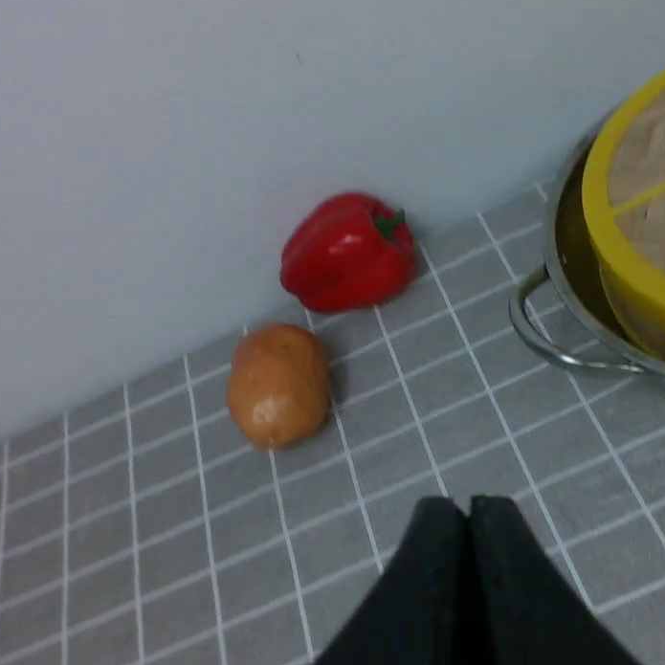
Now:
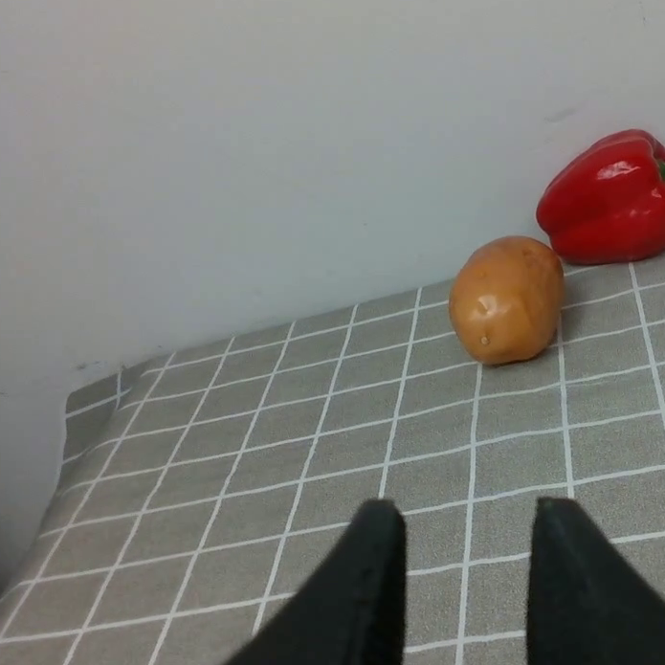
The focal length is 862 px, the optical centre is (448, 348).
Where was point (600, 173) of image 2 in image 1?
[332, 249]
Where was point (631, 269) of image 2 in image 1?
[377, 313]
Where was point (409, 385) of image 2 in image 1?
[208, 476]
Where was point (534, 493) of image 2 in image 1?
[350, 574]
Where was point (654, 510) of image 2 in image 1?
hidden
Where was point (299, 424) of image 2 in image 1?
[114, 538]
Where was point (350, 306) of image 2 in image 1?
[119, 387]
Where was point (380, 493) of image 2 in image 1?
[216, 600]
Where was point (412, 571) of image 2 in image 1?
out of view
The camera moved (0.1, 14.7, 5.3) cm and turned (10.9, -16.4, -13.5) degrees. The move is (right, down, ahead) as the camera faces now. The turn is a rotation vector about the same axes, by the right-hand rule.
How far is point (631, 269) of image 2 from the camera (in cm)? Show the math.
Match in image 1: (377, 313)
Lens distortion: small
Without the rotation = (377, 313) rotated by (-10.9, 16.4, 13.5) degrees = (616, 492)
Parallax in y = 492 - 269 = 223 px
Pixels from centre = 492 - 348 = 144 px
Depth = (focal length · move down - pixels from centre · move ahead) / parallax = (862 · 14.7 - 144 · 5.3) / 223 = (12671.4 - 763.2) / 223 = 11908.2 / 223 = 53.4 cm
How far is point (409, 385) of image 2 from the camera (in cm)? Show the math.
Match in image 1: (208, 476)
Lens distortion: small
Without the rotation = (208, 476) rotated by (-10.9, 16.4, 13.5) degrees = (412, 609)
Parallax in y = 609 - 385 = 224 px
Pixels from centre = 609 - 348 = 261 px
Depth = (focal length · move down - pixels from centre · move ahead) / parallax = (862 · 14.7 - 261 · 5.3) / 224 = (12671.4 - 1383.3) / 224 = 11288.1 / 224 = 50.4 cm
